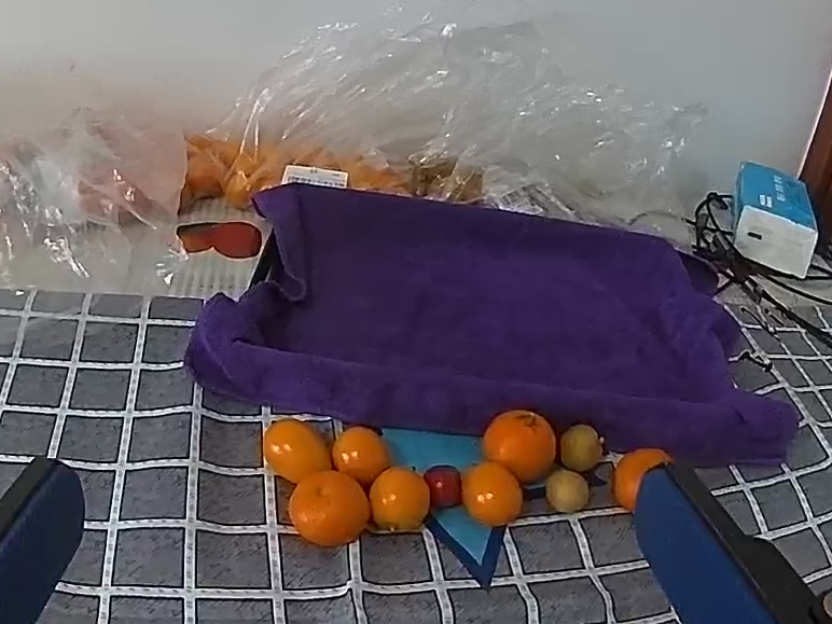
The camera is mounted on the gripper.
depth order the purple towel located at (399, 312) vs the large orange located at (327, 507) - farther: The purple towel
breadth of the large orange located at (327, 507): 4.0 centimeters
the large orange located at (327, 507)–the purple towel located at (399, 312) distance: 18.8 centimeters
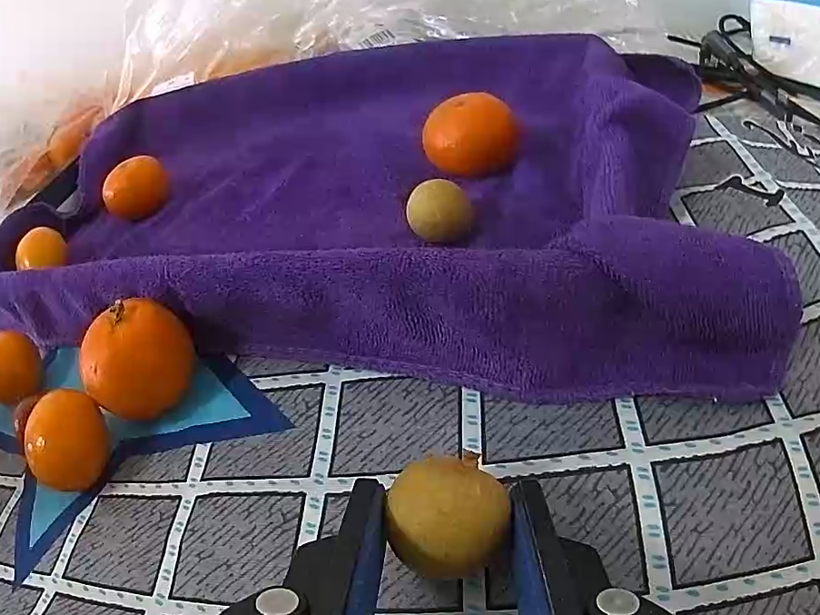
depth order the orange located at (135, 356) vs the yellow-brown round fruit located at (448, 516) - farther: The orange
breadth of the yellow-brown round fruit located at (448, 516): 2.4 centimeters
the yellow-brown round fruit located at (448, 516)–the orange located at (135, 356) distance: 11.6 centimeters
